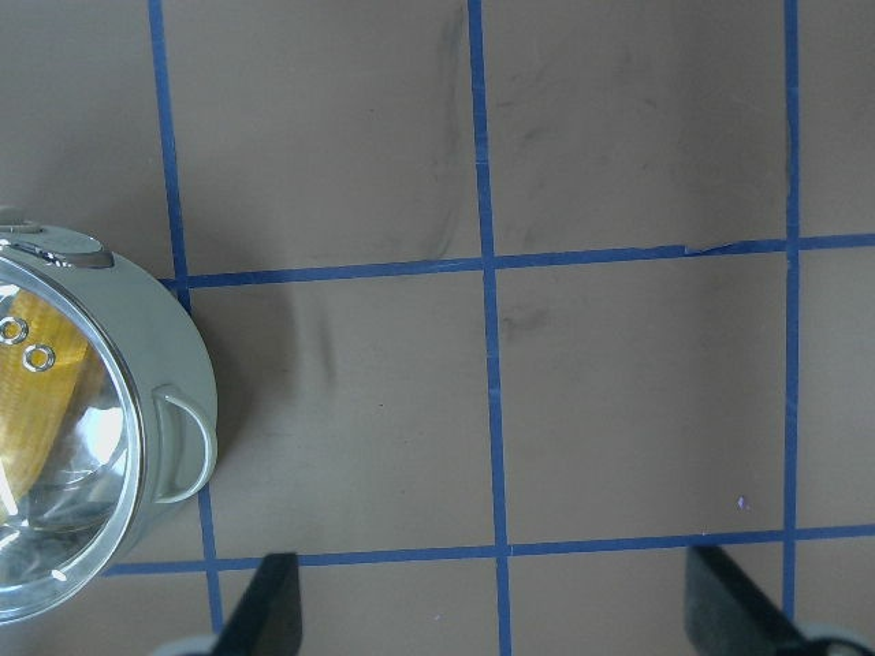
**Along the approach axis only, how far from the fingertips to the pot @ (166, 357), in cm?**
27.5 cm.

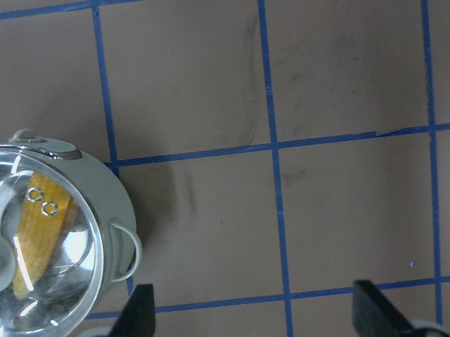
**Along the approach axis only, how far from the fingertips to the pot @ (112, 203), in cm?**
25.3 cm.

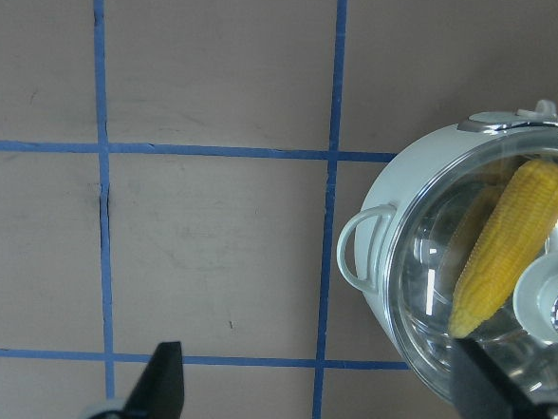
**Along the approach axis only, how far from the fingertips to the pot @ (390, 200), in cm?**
20.8 cm.

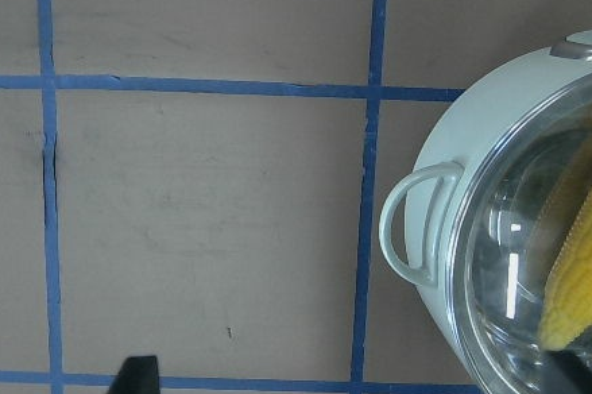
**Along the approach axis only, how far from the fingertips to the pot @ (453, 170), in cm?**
19.1 cm.

